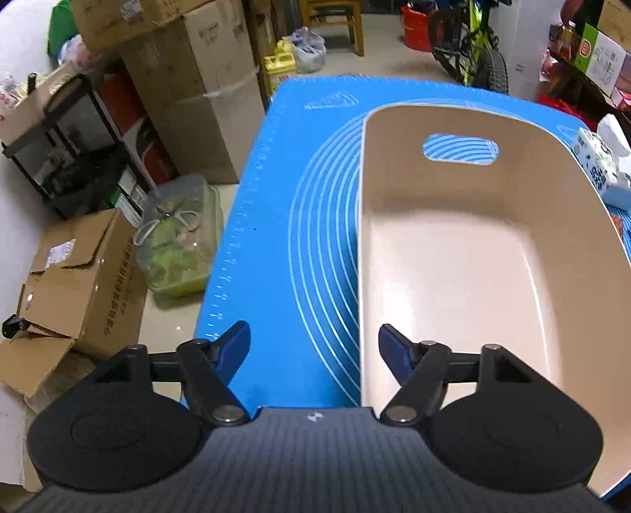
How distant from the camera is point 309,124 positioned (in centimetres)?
40.4

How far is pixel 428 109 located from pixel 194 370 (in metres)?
0.25

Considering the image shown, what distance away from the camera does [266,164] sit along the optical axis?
1.190 ft

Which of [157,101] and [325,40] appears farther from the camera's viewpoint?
[325,40]

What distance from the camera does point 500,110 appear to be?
410mm

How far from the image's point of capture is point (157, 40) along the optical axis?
0.53m

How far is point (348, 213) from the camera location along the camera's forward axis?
308 millimetres

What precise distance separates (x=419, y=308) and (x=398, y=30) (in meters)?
2.60

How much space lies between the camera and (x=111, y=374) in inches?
2.80

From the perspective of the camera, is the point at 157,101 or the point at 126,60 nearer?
the point at 126,60

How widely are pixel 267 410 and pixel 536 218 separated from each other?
31.5cm

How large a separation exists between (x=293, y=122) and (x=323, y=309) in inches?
11.63

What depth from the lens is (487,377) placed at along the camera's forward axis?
70mm

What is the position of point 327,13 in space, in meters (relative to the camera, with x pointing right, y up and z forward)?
(0.070, 1.672, 1.502)

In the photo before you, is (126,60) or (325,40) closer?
(126,60)

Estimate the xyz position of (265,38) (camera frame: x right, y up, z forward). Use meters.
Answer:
(-0.249, 1.068, 1.127)

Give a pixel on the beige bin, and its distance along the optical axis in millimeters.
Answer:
(513, 251), 264 millimeters

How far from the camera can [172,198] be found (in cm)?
75.5

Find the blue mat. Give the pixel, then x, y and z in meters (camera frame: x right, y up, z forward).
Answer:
(276,221), at (-0.043, 0.038, 0.311)
